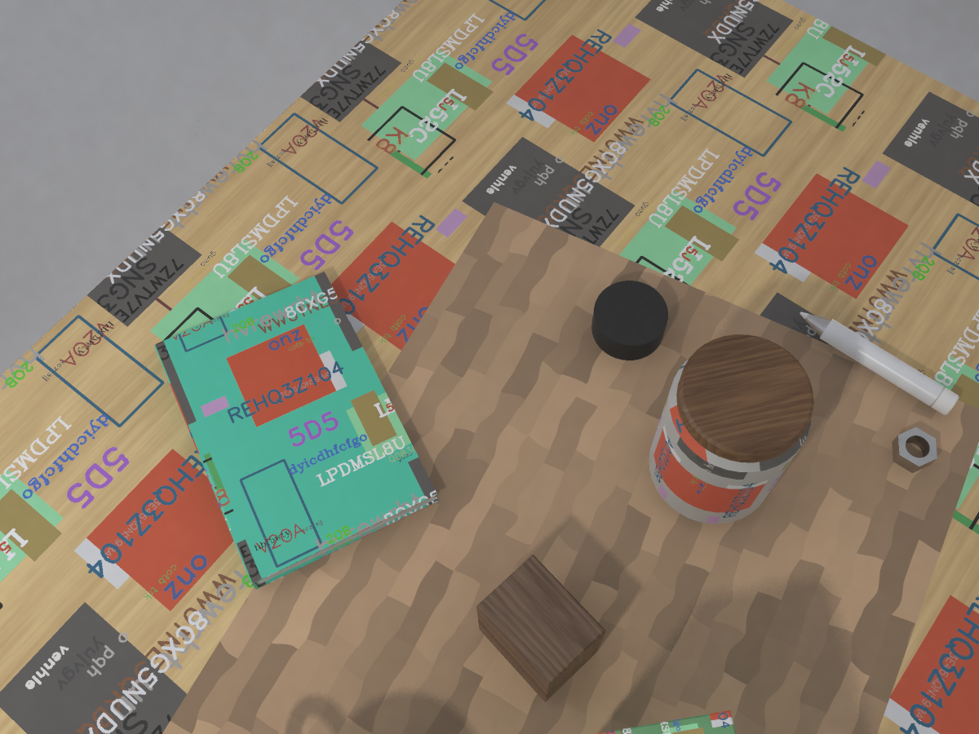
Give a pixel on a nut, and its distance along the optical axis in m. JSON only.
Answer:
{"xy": [919, 440], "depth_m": 0.731}

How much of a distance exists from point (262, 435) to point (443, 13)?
42.4 cm

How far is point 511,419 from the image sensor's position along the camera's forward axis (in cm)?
75.2

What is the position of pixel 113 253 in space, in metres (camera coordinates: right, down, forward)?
(-0.664, -0.201, 1.837)

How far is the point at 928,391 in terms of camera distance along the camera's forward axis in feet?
2.421

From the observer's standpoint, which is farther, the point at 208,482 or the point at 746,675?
the point at 208,482

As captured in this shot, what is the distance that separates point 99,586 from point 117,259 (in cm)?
123.9

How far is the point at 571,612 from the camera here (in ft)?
2.038

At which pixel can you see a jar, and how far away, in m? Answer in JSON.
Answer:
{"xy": [730, 427], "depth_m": 0.607}

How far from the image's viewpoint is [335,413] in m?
0.740

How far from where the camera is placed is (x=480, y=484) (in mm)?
731

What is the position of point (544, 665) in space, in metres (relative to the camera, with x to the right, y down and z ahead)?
(0.032, 0.174, 0.608)

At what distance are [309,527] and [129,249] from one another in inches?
50.70

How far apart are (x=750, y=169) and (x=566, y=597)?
15.95 inches

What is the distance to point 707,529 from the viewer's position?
2.341 feet

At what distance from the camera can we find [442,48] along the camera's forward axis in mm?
904

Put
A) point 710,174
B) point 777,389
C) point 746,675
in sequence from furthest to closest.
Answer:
point 710,174 > point 746,675 > point 777,389

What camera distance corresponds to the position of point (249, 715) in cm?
66.6

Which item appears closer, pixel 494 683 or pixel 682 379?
pixel 682 379
